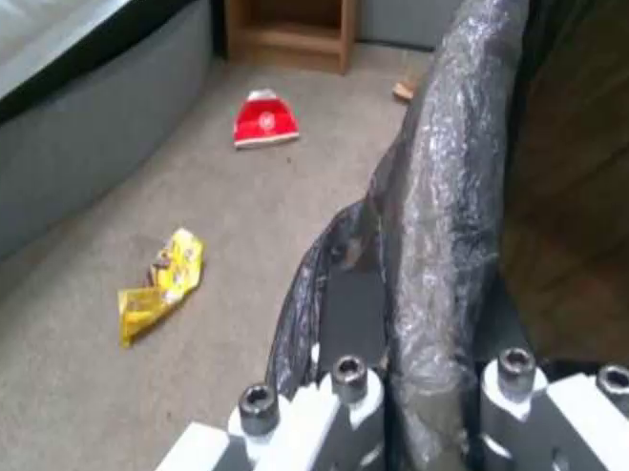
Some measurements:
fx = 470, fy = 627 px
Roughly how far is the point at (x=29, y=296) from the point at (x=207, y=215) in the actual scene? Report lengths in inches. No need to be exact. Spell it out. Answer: twelve inches
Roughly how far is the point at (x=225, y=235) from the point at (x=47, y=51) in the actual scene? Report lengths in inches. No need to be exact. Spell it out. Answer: fourteen inches
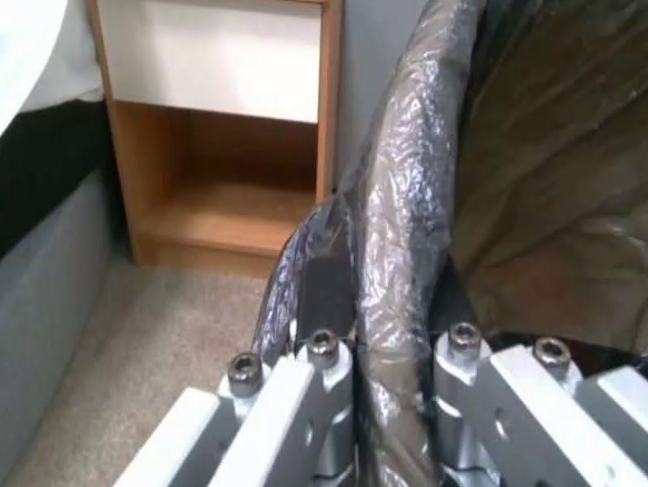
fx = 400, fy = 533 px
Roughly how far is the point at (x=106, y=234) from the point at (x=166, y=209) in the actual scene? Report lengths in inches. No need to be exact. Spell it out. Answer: five inches
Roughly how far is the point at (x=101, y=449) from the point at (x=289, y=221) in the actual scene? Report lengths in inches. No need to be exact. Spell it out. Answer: eighteen inches
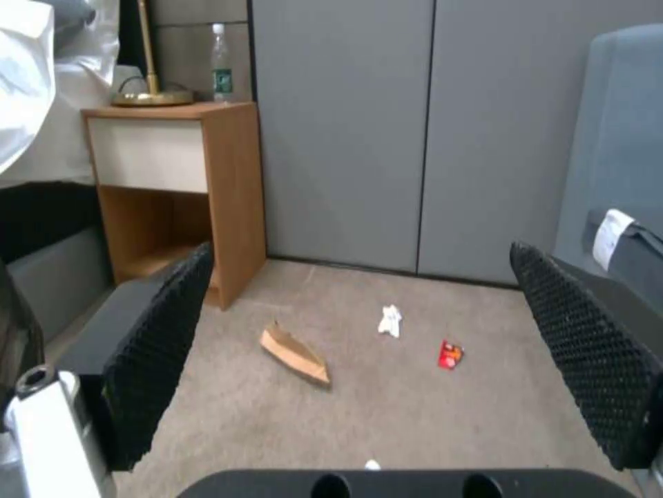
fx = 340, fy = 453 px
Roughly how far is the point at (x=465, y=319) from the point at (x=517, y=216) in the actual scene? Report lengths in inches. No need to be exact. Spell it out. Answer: twelve inches
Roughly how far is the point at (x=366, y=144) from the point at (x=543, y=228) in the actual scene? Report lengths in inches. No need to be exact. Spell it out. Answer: twenty-three inches
